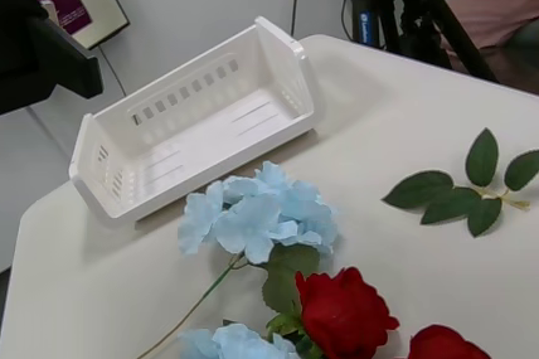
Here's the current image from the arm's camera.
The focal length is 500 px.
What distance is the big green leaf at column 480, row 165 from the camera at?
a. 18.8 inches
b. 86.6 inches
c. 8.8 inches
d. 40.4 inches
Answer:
a. 18.8 inches
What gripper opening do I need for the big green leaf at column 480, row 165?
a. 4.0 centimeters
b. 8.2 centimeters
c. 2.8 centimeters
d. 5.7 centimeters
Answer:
c. 2.8 centimeters
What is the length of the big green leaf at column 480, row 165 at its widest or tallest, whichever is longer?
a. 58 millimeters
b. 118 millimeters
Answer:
a. 58 millimeters
